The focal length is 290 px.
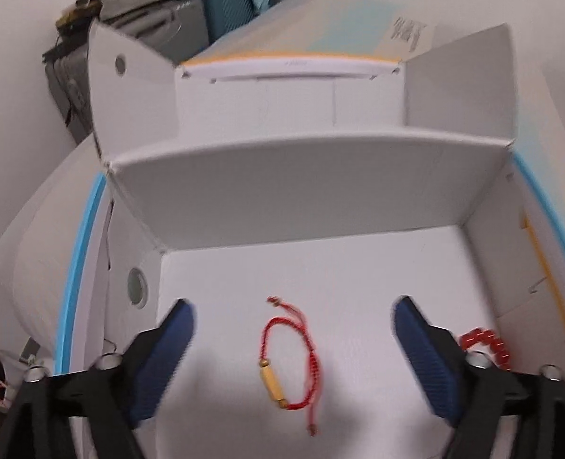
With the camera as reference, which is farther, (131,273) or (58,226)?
(58,226)

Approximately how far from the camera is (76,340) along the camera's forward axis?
0.124 meters

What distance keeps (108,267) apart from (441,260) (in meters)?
0.295

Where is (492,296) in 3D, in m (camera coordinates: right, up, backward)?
(0.211, -0.068, -0.232)

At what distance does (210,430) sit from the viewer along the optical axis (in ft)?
0.612

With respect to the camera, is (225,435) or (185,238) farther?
(185,238)

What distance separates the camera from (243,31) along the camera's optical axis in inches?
28.24

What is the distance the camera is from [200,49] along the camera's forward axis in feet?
2.418

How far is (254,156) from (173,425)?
8.77 inches

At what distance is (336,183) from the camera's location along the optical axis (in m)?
0.221

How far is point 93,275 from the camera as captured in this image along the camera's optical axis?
15.3 centimetres

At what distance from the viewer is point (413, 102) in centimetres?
36.9

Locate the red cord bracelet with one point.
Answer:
(290, 367)

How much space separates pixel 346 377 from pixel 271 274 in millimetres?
113

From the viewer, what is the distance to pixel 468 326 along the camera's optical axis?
0.222 m

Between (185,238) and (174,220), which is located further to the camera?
(185,238)

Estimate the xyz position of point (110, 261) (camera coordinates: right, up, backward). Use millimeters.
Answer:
(-121, -23, -178)

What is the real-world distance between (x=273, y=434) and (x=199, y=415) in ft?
0.199
